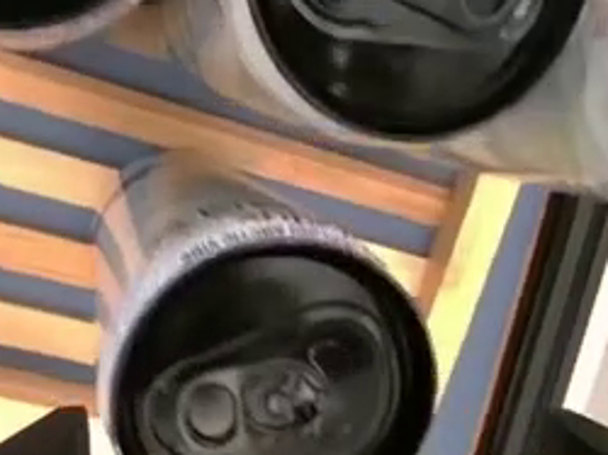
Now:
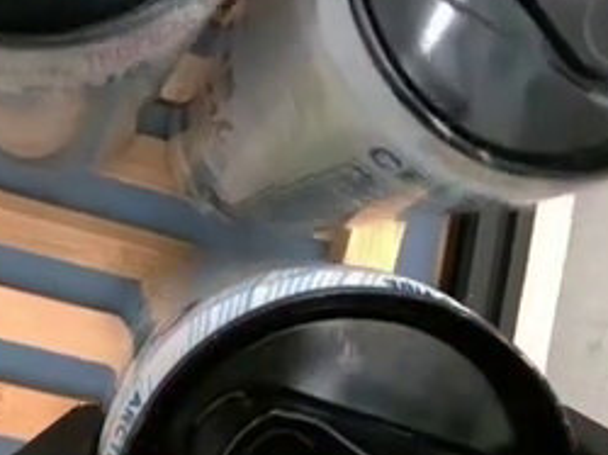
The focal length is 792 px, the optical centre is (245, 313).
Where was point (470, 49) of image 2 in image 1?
out of view
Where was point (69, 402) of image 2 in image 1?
hidden
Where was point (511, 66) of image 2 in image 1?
out of view
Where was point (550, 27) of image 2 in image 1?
out of view
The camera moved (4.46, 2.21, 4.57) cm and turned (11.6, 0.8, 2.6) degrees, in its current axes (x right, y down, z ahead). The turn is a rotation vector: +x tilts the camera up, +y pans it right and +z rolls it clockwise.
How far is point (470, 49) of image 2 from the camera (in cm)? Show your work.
Same point in image 1: out of view, so can't triangulate
Depth: about 8.7 cm
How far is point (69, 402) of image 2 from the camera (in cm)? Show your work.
Same point in image 1: hidden, so can't triangulate
Depth: about 22.6 cm
